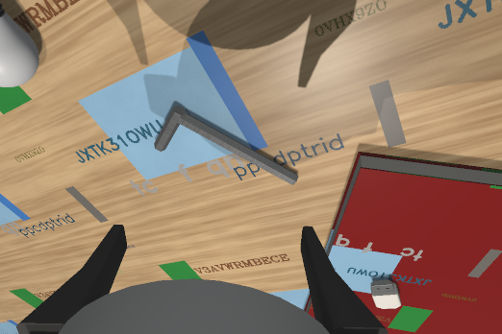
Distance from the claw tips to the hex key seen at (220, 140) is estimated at 76 millimetres.
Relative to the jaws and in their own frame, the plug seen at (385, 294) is 118 millimetres right, 106 millimetres down and 68 millimetres forward.
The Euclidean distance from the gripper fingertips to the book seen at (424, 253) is 163 millimetres.
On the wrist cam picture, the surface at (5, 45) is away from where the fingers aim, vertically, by 68 millimetres up.
